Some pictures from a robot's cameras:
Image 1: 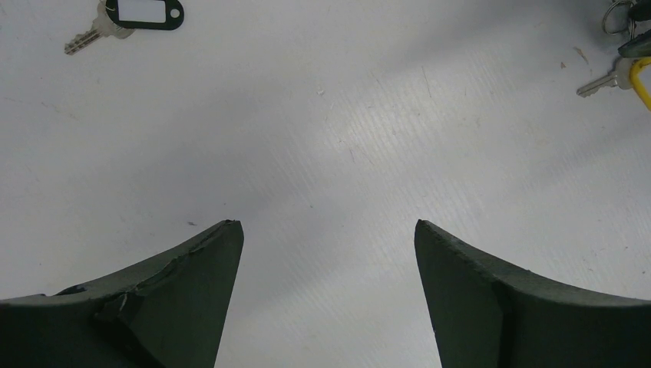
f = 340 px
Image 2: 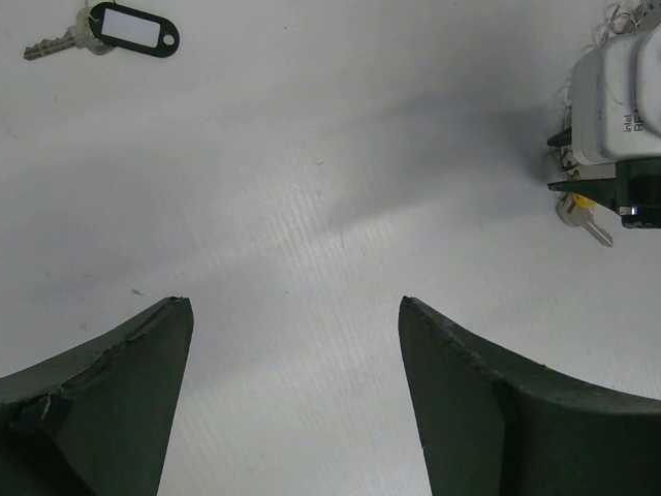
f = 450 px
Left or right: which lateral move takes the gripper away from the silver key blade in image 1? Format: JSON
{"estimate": "left"}
